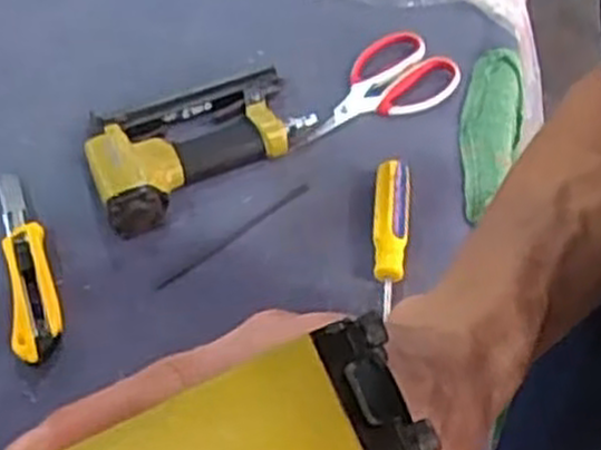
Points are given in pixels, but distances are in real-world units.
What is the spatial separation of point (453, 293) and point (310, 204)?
0.465 meters

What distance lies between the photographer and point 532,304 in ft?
1.069

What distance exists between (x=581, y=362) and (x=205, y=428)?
0.269m

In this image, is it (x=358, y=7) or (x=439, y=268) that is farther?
(x=358, y=7)

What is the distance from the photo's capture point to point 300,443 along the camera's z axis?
0.194 metres

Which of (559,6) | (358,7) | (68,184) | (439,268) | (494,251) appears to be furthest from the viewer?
(559,6)

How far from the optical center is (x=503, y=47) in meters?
0.900

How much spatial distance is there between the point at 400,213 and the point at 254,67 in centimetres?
23.4

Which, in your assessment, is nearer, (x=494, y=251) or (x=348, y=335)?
(x=348, y=335)

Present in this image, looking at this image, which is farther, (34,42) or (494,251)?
(34,42)

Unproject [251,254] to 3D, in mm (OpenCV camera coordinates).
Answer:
(-41, 26, 766)

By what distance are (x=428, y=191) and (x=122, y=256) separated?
274 millimetres

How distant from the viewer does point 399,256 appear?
728 mm

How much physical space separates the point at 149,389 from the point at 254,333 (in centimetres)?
4.5

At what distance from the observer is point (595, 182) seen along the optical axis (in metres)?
0.389

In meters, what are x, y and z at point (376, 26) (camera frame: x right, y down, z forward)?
(0.079, -0.202, 0.919)

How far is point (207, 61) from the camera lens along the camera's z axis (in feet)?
2.943

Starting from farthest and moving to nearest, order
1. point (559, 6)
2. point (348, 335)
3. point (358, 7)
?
point (559, 6), point (358, 7), point (348, 335)

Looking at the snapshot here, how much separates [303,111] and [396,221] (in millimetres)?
159

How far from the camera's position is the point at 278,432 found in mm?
195

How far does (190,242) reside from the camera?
2.562 feet

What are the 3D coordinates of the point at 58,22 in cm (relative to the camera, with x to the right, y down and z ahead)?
(-24.0, -20.1, 94.7)

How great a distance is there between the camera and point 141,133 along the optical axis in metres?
0.841
